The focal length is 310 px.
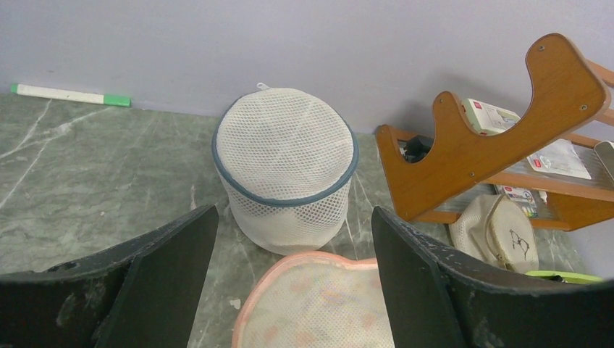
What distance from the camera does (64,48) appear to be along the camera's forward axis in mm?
347

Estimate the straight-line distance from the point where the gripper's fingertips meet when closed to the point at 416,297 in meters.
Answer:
0.07

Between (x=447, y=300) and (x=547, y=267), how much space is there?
0.73m

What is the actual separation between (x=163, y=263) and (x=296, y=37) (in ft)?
1.21

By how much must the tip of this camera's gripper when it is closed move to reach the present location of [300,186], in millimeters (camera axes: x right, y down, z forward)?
(0, -7, 168)

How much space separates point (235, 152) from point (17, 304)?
0.952 feet

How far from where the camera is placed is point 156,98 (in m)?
0.43

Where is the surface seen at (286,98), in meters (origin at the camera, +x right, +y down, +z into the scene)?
(-0.024, -0.094, 0.378)

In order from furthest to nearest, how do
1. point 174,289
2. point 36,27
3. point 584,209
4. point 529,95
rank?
point 584,209 > point 529,95 > point 36,27 > point 174,289

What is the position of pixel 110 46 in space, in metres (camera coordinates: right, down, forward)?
(-0.226, -0.149, 0.358)

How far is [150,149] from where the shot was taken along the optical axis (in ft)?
1.33

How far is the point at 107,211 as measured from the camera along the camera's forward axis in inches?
13.69

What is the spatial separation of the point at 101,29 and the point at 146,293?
0.37 metres

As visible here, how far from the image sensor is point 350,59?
1.480 feet

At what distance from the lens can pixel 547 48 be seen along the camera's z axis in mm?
335

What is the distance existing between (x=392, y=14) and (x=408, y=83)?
0.14 m

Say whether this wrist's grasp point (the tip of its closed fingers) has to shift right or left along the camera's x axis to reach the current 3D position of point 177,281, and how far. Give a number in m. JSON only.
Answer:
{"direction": "left", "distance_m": 0.038}

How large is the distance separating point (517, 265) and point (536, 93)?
321mm

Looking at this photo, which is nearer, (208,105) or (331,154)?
(331,154)

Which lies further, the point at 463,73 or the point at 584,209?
the point at 584,209

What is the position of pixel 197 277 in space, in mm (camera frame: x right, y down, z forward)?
(-44, 41, 125)

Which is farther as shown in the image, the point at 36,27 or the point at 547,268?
the point at 547,268

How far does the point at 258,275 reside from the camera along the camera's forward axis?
382 millimetres

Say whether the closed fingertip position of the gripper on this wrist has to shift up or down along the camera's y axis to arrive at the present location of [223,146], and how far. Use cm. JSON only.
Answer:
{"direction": "up", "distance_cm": 4.9}

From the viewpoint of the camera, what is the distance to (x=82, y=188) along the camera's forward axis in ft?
1.15

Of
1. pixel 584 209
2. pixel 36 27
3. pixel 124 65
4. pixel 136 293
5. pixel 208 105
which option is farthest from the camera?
pixel 584 209

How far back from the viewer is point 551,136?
0.32 meters
